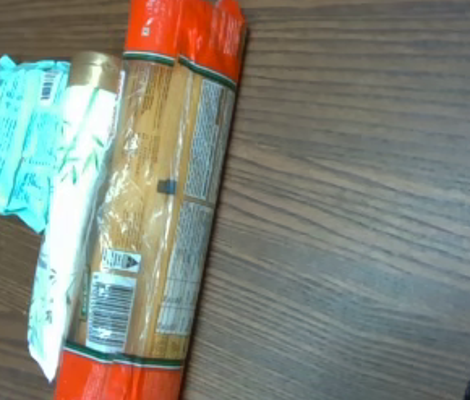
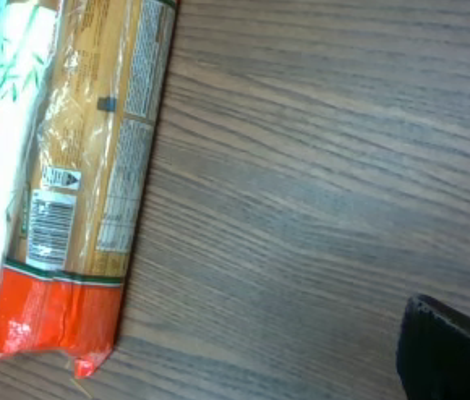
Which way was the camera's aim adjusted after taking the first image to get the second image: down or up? Down.
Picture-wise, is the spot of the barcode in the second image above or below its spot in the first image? Above.
